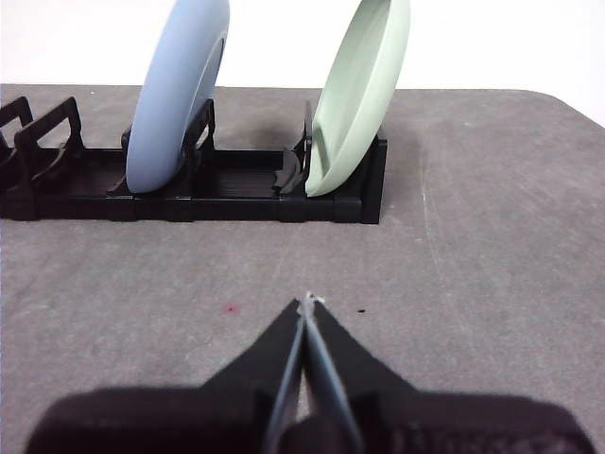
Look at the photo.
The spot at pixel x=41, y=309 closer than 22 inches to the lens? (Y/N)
Y.
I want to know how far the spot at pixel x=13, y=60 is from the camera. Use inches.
It's about 27.4 inches away.
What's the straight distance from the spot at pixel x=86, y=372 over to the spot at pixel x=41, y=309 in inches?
Looks like 2.8 inches.
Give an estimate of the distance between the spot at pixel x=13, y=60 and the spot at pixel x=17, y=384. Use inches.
It's about 26.2 inches.
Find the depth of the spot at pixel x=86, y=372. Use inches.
Roughly 9.7 inches.
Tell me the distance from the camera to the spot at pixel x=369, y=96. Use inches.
About 11.9 inches from the camera.
